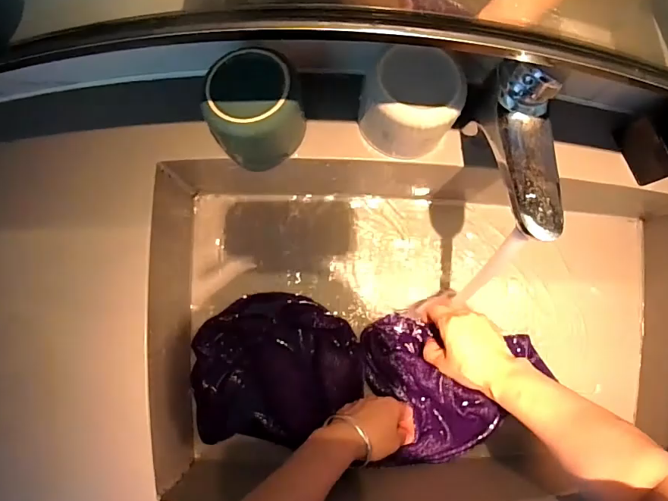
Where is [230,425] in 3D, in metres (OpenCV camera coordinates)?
(-0.121, 0.199, 0.502)

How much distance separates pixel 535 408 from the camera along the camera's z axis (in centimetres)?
39.0

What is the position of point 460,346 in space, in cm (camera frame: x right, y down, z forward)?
(13.1, 9.9, 46.4)

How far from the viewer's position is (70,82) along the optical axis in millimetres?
384

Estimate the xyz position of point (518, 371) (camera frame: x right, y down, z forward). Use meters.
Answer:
(0.184, 0.118, 0.428)

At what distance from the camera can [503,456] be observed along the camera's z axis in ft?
1.66

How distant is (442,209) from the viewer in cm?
55.3

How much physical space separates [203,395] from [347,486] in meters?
0.19

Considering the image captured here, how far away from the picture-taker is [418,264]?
1.791ft

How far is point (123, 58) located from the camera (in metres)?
0.37

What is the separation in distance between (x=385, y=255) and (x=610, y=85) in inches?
12.83

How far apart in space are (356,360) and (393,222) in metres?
0.17

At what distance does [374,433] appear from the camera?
424mm

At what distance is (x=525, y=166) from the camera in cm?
31.3

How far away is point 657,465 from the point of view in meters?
0.27
